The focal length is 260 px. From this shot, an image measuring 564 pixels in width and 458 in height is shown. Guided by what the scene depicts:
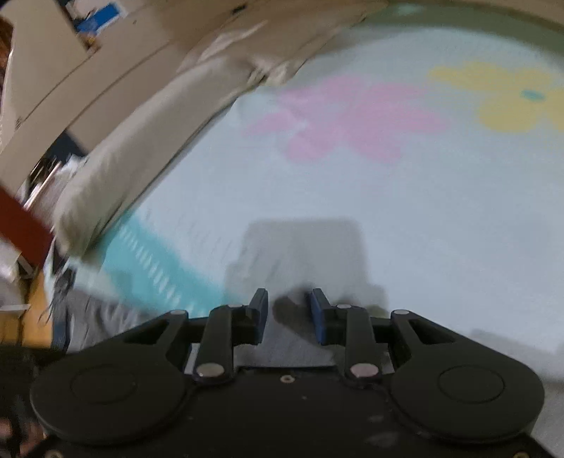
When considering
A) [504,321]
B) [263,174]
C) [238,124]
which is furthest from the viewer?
[238,124]

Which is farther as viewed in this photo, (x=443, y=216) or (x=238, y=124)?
(x=238, y=124)

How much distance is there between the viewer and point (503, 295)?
154 millimetres

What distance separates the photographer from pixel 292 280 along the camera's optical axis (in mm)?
240

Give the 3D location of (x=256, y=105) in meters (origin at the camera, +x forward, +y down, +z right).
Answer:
(0.510, -0.279, -0.067)

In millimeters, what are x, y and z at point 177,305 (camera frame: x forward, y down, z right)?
(279, 79, -126)

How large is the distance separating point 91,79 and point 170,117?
0.39 m

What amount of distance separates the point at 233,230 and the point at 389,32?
70.8 cm

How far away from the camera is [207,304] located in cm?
26.4

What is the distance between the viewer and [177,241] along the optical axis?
34.8 centimetres

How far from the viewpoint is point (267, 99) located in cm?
50.9

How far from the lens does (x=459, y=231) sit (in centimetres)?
20.2

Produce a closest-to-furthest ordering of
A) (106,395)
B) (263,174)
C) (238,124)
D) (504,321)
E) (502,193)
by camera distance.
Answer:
(106,395), (504,321), (502,193), (263,174), (238,124)

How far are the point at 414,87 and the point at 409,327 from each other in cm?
42.0

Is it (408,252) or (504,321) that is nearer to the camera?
(504,321)

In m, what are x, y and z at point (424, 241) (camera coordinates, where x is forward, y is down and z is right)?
(0.212, 0.004, 0.122)

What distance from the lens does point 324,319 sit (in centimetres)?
9.8

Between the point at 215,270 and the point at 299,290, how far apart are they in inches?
4.27

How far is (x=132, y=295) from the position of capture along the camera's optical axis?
0.32 meters

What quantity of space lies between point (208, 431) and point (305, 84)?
575 mm

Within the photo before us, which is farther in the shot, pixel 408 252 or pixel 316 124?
pixel 316 124

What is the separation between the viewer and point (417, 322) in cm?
8.1

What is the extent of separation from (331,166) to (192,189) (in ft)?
0.76
